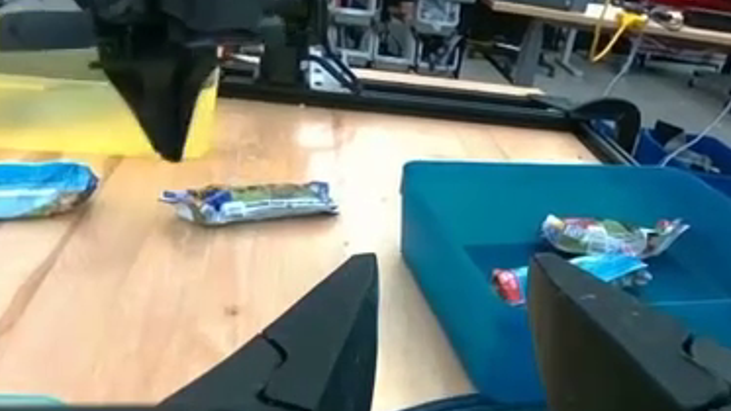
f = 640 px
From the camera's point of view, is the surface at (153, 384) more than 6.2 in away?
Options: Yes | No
Yes
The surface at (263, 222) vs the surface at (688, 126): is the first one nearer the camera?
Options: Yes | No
Yes
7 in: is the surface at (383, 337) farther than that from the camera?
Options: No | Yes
Yes
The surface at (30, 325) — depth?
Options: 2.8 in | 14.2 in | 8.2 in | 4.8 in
14.2 in
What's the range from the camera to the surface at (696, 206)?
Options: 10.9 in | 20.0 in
20.0 in
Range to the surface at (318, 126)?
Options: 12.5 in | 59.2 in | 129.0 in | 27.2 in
27.2 in
